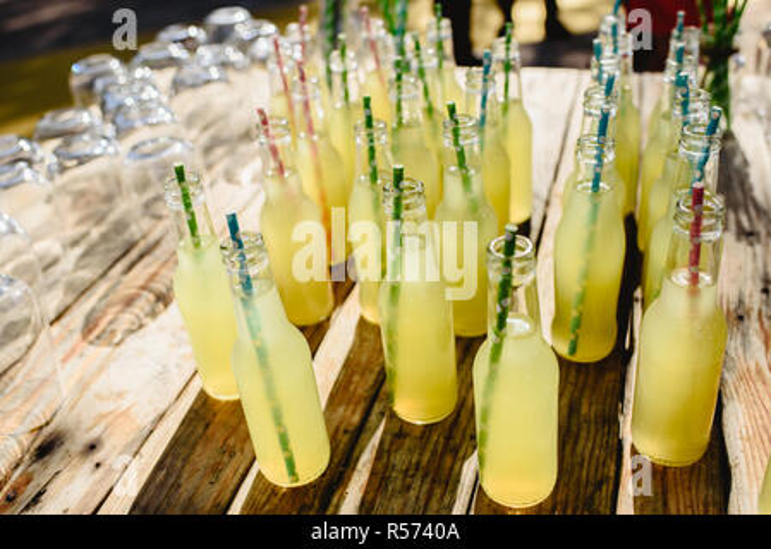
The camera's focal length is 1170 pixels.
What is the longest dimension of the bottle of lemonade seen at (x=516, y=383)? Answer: 17.6 cm
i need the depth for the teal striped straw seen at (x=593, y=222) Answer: 84.0 cm
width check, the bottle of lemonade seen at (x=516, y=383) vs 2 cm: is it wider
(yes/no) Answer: Yes
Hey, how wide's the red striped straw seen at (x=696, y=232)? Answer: 0.5 cm
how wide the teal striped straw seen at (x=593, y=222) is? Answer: 0.6 cm
